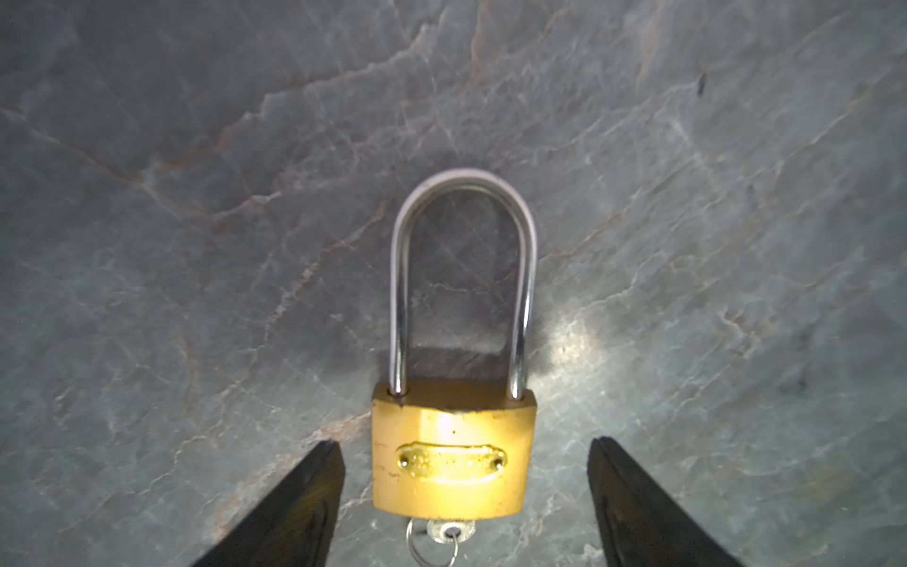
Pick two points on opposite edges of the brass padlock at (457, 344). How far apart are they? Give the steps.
True span ~ 4.8 cm
Opposite edges: (391, 344), (525, 344)
Span in pixels = 525 - 391 = 134 px
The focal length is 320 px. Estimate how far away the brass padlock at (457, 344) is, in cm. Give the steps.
Distance from the camera = focal length * true span / span in pixels = 320 * 4.8 / 134 = 11.5 cm
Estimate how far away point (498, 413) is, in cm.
10.6
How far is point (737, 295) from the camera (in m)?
0.11
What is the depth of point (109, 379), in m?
0.12
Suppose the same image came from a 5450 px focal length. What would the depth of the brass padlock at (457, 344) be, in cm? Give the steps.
Distance from the camera = focal length * true span / span in pixels = 5450 * 4.8 / 134 = 195.2 cm
